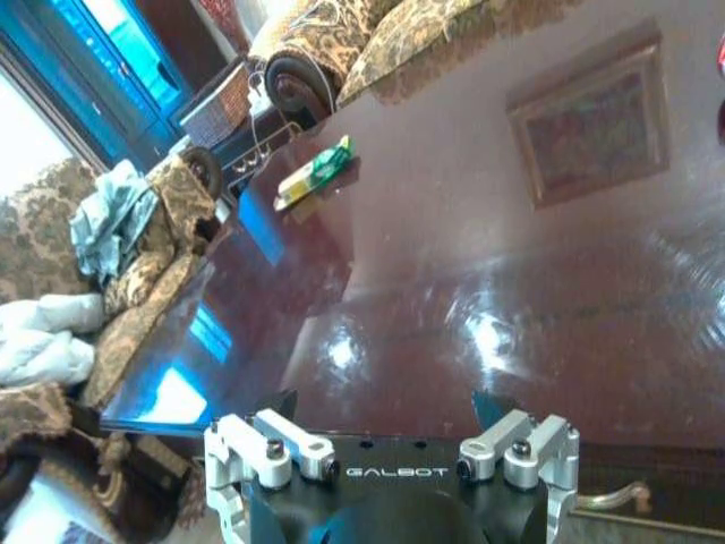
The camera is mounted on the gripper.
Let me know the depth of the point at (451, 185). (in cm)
58.0 centimeters
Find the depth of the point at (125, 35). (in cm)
258.3 centimeters
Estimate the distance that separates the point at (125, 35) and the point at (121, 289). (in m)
1.839 meters
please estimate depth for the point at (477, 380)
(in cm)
36.7 centimeters
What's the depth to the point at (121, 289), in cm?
151.4 centimeters
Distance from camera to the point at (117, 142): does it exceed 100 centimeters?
yes
